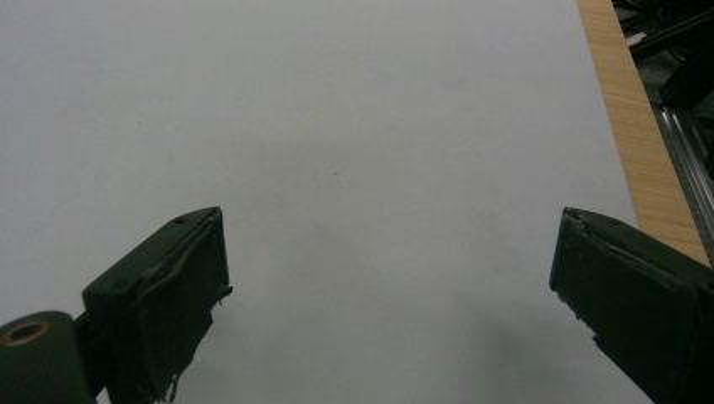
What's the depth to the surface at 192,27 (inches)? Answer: about 7.8 in
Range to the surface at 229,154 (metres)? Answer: about 0.150 m
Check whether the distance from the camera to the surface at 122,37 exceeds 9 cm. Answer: yep
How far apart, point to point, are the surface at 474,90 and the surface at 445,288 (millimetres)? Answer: about 104 mm
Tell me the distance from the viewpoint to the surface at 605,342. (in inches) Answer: about 3.0 in
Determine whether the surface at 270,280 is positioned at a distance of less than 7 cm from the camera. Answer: nope
